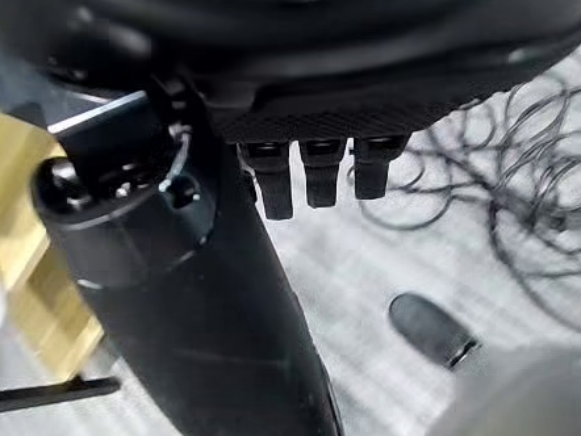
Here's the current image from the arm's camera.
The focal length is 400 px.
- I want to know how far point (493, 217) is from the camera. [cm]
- approximately 60.4 centimeters
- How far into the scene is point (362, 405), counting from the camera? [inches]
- approximately 23.9 inches
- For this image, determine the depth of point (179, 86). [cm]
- approximately 6.2 centimeters
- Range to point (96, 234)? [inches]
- approximately 2.5 inches
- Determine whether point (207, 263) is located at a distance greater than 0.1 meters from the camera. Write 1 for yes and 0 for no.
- 0
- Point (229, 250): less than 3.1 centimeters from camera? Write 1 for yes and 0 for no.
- 0
